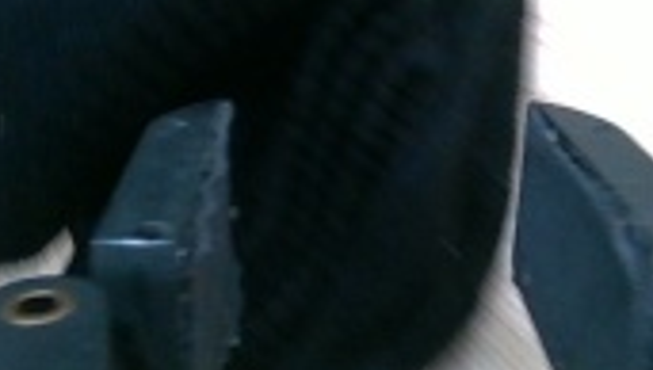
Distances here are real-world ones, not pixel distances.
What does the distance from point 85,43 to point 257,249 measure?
3.2 centimetres

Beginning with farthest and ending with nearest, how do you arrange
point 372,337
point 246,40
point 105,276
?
1. point 372,337
2. point 246,40
3. point 105,276

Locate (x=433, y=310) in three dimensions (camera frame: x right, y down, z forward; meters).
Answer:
(0.014, 0.017, 0.116)

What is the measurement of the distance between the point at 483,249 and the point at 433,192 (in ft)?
0.07

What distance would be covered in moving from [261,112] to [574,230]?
3.6 centimetres

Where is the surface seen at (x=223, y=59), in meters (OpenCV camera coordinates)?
(-0.011, -0.014, 0.089)

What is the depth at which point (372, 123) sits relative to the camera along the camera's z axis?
0.316 feet

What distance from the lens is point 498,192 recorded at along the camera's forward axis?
12.2 centimetres

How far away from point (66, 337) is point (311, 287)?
0.146 feet

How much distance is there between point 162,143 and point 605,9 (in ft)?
0.33

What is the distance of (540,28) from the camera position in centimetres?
15.2

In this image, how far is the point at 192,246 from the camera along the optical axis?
0.07 meters

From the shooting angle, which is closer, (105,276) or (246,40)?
(105,276)

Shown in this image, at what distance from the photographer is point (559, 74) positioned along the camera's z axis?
5.86 inches

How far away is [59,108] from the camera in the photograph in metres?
0.10

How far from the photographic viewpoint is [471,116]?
110 mm

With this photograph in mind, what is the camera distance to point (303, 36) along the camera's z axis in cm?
9.1

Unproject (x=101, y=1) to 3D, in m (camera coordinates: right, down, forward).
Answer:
(-0.027, -0.022, 0.097)

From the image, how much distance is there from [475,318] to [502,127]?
1.20 inches

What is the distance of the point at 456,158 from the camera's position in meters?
0.10

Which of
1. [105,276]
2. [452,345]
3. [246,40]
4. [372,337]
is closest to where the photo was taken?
[105,276]

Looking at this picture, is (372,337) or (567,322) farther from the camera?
(372,337)

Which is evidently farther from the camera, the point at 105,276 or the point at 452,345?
the point at 452,345
